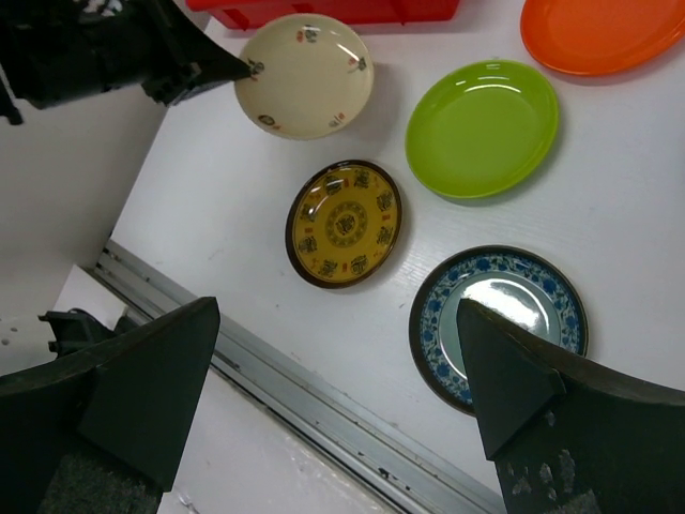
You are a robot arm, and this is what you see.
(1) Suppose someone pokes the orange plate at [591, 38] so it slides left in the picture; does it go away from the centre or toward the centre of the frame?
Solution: toward the centre
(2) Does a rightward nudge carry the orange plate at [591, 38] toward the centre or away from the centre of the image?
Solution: away from the centre
